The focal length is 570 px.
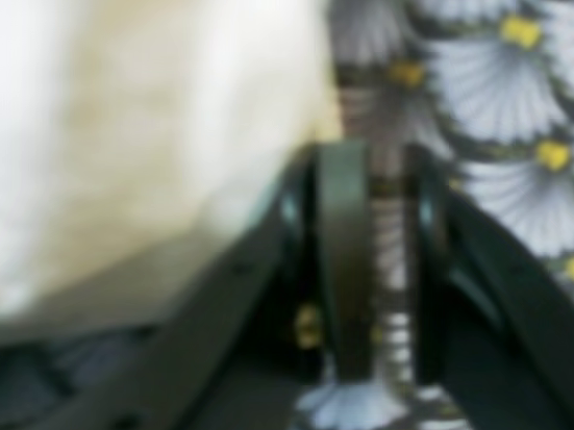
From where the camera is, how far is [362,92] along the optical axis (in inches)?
5.24

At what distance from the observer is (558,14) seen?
124 mm

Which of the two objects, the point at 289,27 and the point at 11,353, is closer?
the point at 289,27

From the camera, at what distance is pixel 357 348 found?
3.90 inches

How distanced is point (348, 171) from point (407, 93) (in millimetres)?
44

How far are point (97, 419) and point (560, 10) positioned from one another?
0.123 meters

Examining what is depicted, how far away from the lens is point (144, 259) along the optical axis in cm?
13.5

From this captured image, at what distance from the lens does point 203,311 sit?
79 millimetres

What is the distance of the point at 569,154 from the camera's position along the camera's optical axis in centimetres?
12.6

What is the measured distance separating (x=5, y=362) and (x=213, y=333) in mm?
102

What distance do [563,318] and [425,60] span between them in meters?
0.079

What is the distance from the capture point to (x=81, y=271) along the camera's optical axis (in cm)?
13.7

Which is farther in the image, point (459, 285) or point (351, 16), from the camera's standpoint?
point (351, 16)

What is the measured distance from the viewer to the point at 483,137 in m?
0.129

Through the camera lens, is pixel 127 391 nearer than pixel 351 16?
Yes

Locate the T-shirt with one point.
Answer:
(7, 80)

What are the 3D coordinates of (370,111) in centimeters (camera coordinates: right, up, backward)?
(2.0, 2.4, -13.3)

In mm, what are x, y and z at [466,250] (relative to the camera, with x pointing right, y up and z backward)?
(28, -5, -84)
